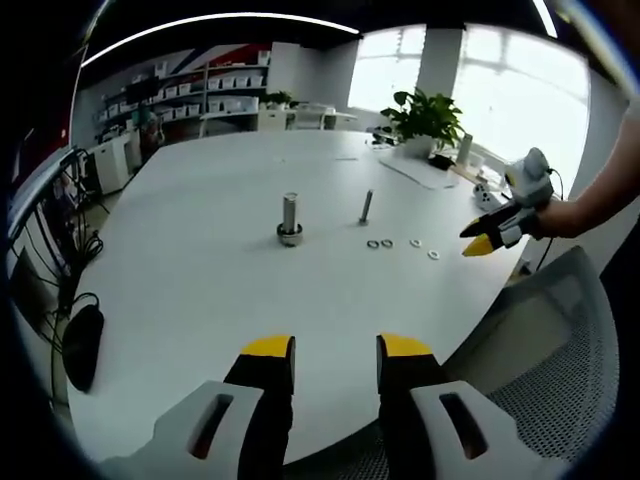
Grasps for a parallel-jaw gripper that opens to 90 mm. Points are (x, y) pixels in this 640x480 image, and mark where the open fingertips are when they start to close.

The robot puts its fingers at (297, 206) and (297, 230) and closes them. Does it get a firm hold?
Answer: Yes

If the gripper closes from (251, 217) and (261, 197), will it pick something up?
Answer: No

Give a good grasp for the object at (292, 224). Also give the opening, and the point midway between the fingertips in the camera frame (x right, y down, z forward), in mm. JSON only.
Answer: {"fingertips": [[270, 213], [309, 223]], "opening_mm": 56, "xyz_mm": [-56, -32, 269]}

